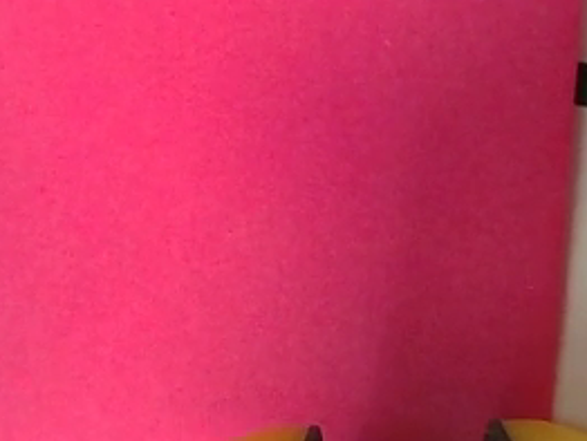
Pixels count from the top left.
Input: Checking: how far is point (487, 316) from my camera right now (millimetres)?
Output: 90 millimetres
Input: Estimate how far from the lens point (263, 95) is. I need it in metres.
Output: 0.100 metres
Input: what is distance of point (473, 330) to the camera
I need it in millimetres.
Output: 91 millimetres
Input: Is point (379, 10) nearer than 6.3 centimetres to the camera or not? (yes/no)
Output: No
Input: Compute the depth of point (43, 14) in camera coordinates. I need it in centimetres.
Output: 11.8 centimetres
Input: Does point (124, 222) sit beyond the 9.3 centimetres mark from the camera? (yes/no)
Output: Yes
